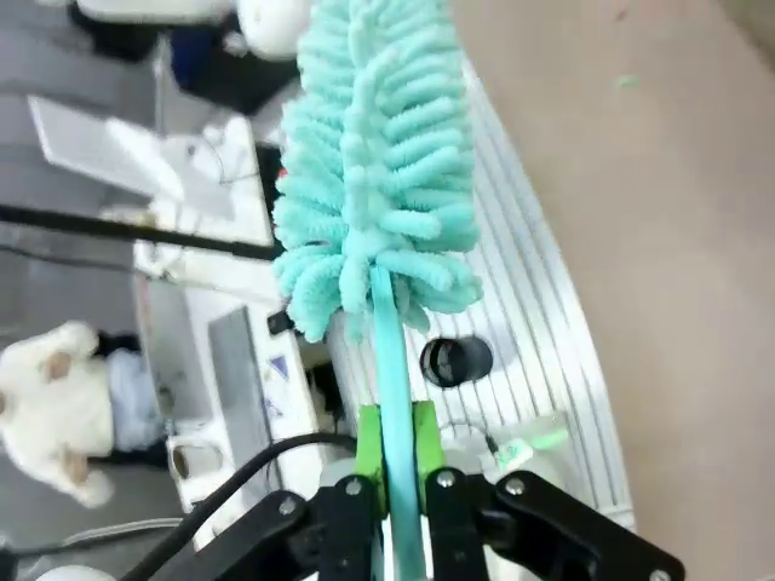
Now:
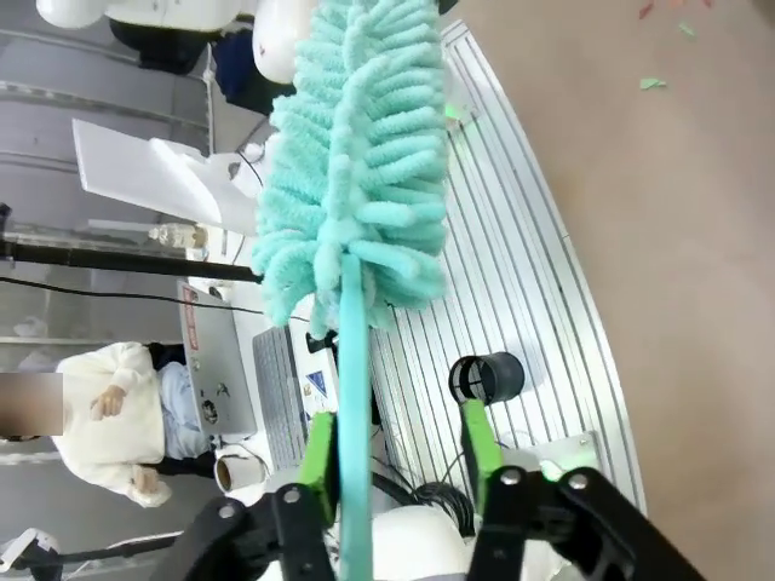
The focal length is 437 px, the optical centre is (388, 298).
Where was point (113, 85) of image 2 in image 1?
[64, 66]
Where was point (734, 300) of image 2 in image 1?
[708, 278]
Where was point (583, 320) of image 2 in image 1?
[550, 298]
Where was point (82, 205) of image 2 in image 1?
[28, 188]
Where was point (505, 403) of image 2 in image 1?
[474, 384]
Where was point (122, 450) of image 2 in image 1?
[70, 442]
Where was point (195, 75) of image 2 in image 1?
[146, 63]
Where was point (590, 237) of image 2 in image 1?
[567, 217]
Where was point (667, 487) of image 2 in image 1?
[647, 458]
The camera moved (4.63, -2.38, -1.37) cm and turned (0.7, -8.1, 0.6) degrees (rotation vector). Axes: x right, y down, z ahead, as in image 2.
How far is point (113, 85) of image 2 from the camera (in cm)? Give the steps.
Same point in image 1: (64, 66)
Lens distortion: too large to triangulate
Depth ≈ 269.9 cm
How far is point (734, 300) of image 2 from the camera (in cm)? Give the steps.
Same point in image 1: (708, 278)
Lens distortion: too large to triangulate
Depth ≈ 35.5 cm
